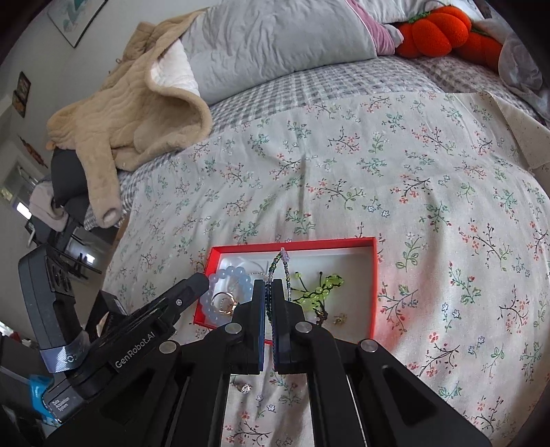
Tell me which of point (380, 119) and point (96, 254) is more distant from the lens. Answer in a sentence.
Looking at point (380, 119) and point (96, 254), the one further back is point (96, 254).
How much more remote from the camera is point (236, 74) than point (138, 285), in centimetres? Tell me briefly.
The range offset of point (236, 74) beyond point (138, 285) is 16.1 centimeters.
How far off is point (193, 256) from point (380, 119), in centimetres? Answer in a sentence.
A straight line from point (380, 119) to point (193, 256) would be 39.0 centimeters long.
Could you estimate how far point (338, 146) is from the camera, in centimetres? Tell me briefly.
The photo places point (338, 146) at a depth of 32.5 centimeters.
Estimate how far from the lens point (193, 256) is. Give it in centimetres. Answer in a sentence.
Relative to the camera, point (193, 256) sits at a depth of 32.7 centimeters.
